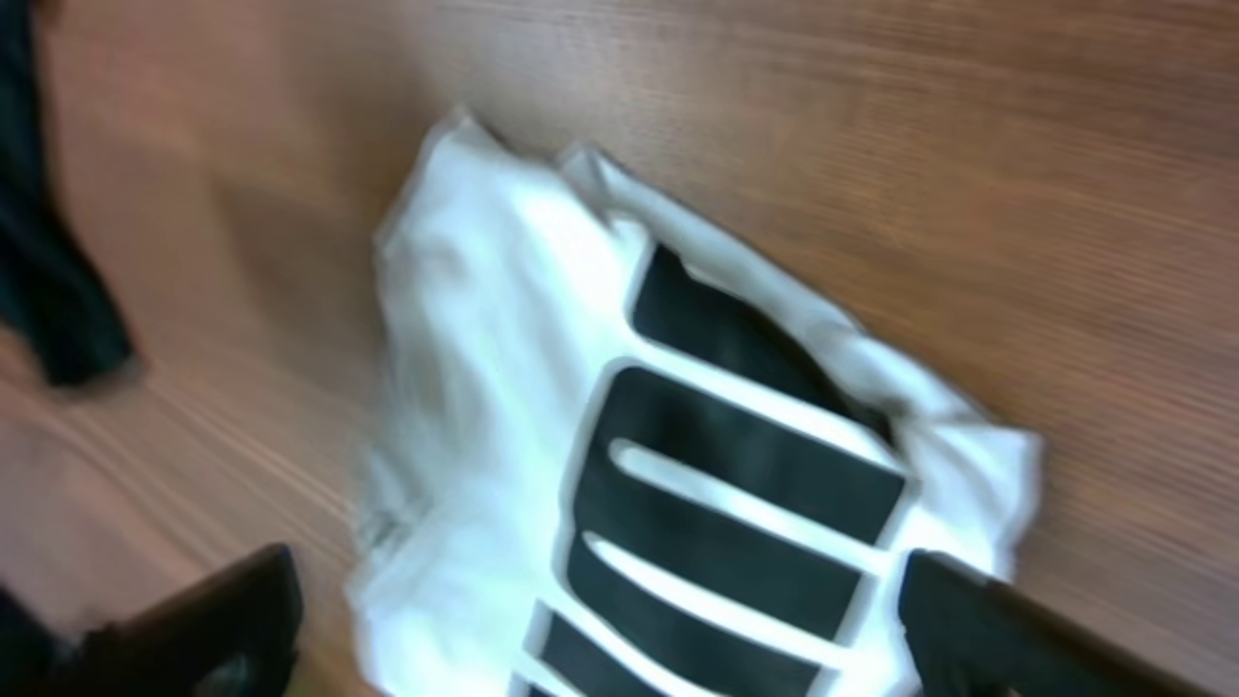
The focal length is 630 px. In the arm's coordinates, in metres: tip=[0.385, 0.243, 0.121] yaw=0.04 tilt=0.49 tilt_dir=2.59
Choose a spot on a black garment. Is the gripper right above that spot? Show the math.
Black garment: at (59, 308)
Going straight down, the gripper lands at: (763, 402)
Gap right in the image ≈ -0.422 m
Gap up in the image ≈ 0.010 m
Image right, in the arm's axes = (cos(yaw), sin(yaw)) = (cos(0.04), sin(0.04)) = (0.999, 0.040)
Image up, in the arm's axes = (-sin(yaw), cos(yaw)) = (-0.040, 0.999)
Move = gap right × image right + gap up × image up = -0.422 × (0.999, 0.040) + 0.010 × (-0.040, 0.999) = (-0.422, -0.007) m
Target = tip + move = (0.385, 0.243) + (-0.422, -0.007) = (-0.037, 0.236) m
Distance to move = √((-0.422)² + (-0.007)²) = 0.422 m
Lined up (within 0.02 m)? 0.422 ≥ 0.02, so no
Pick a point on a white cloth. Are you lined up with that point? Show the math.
White cloth: at (517, 239)
Going straight down, the gripper lands at: (763, 402)
Gap right in the image ≈ -0.092 m
Gap up in the image ≈ 0.052 m
Image right, in the arm's axes = (cos(yaw), sin(yaw)) = (cos(0.04), sin(0.04)) = (0.999, 0.040)
Image up, in the arm's axes = (-sin(yaw), cos(yaw)) = (-0.040, 0.999)
Move = gap right × image right + gap up × image up = -0.092 × (0.999, 0.040) + 0.052 × (-0.040, 0.999) = (-0.094, 0.048) m
Target = tip + move = (0.385, 0.243) + (-0.094, 0.048) = (0.291, 0.291) m
Distance to move = √((-0.094)² + 0.048²) = 0.106 m
Lined up (within 0.02 m)? 0.106 ≥ 0.02, so no
